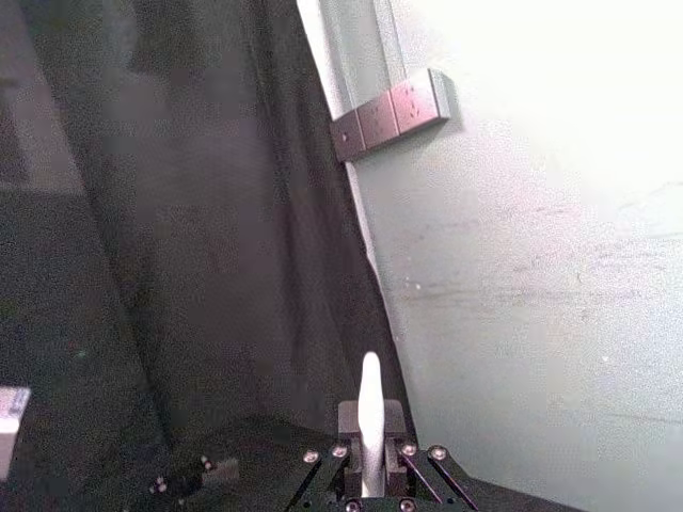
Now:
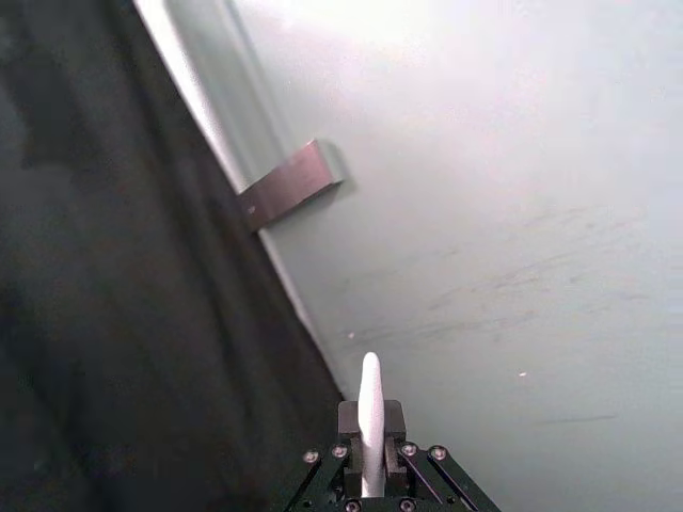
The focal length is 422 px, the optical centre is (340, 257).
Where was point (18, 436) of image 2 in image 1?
[91, 302]
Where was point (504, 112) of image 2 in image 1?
[666, 53]
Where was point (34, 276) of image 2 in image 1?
[128, 156]
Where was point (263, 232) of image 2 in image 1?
[349, 164]
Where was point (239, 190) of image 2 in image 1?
[336, 115]
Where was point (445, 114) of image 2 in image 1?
[589, 52]
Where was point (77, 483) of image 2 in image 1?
[133, 360]
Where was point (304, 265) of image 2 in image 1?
[385, 205]
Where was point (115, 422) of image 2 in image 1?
[175, 315]
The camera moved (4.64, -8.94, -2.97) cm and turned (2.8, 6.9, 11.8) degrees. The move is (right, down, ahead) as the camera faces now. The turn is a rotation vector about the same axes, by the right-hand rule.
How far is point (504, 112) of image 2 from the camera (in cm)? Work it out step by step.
In image 1: (666, 53)
Lens distortion: small
With the camera's turn undone = (666, 53) rotated by (-2.8, -6.9, -11.8) degrees = (545, 40)
Shift in y = 40 - 112 = -72 px
Pixels from centre = 40 - 257 = -217 px
Depth = (focal length · move down - pixels from centre · move ahead) / shift = (422 · (-8.94) - (-217) · (-2.97)) / (-72) = (-3772.68 - 644.49) / (-72) = -4417.17 / (-72) = 61.3 cm
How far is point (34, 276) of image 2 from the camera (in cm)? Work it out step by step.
In image 1: (128, 156)
Lens distortion: small
With the camera's turn undone = (128, 156) rotated by (-2.8, -6.9, -11.8) degrees = (47, 224)
Shift in y = 224 - 276 = -52 px
Pixels from centre = 224 - 257 = -33 px
Depth = (focal length · move down - pixels from centre · move ahead) / shift = (422 · (-8.94) - (-33) · (-2.97)) / (-52) = (-3772.68 - 98.01) / (-52) = -3870.69 / (-52) = 74.4 cm
